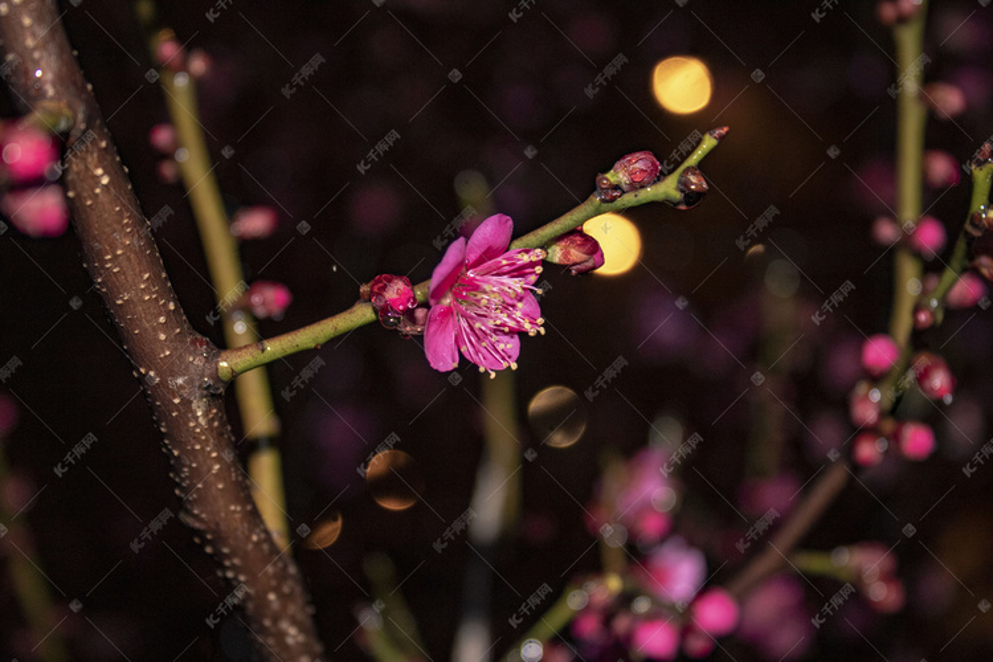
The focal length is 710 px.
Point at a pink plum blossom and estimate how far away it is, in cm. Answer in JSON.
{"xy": [482, 299], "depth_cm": 12.9}
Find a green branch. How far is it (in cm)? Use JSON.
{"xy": [535, 238], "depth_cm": 8.8}
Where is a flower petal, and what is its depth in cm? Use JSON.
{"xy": [441, 338], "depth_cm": 10.6}
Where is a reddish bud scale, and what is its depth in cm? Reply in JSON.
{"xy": [576, 252], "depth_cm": 9.3}
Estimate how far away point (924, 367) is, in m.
0.124
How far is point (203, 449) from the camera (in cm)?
9.8
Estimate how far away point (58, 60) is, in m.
0.085
